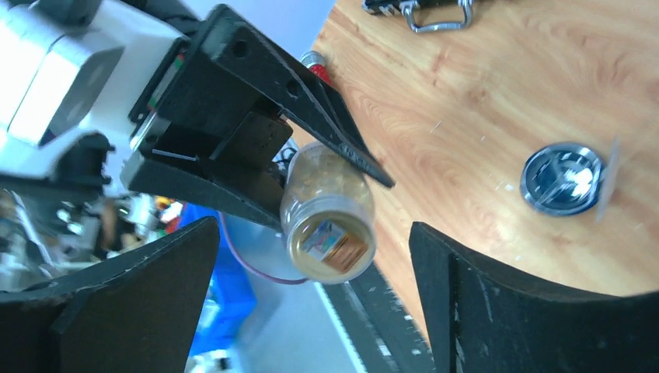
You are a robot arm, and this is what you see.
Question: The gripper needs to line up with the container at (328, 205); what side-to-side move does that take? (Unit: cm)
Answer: Right 0.7 cm

